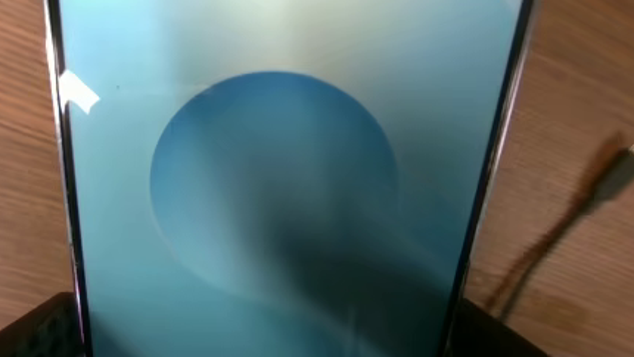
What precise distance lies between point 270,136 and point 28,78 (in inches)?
5.15

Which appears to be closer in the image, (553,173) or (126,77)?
(126,77)

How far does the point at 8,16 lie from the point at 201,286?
13.1cm

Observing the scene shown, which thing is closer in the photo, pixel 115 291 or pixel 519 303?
pixel 115 291

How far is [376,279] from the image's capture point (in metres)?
0.087

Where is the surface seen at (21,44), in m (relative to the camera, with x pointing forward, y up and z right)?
(0.154, 0.047, -0.104)

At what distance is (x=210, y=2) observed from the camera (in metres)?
0.065

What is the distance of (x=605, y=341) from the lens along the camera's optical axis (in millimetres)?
270

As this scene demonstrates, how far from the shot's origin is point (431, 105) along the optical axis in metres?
0.074

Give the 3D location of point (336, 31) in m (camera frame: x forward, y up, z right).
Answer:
(0.068, 0.021, 0.003)

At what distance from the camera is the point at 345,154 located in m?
0.076

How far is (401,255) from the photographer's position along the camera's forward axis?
0.085 m

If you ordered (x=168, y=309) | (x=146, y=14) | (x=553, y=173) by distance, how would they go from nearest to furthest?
(x=146, y=14) < (x=168, y=309) < (x=553, y=173)

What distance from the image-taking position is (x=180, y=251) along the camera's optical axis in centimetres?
8.2

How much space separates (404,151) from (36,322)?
6.6cm

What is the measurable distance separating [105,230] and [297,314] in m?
0.037

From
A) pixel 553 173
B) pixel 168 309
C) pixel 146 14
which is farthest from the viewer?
pixel 553 173

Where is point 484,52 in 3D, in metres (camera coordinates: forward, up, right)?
(0.071, 0.018, 0.024)

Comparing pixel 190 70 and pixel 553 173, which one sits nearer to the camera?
pixel 190 70

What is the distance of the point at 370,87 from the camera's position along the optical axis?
72 millimetres

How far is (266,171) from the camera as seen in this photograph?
0.250 feet

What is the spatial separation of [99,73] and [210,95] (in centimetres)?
1.7

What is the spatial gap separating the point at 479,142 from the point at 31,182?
0.527 feet
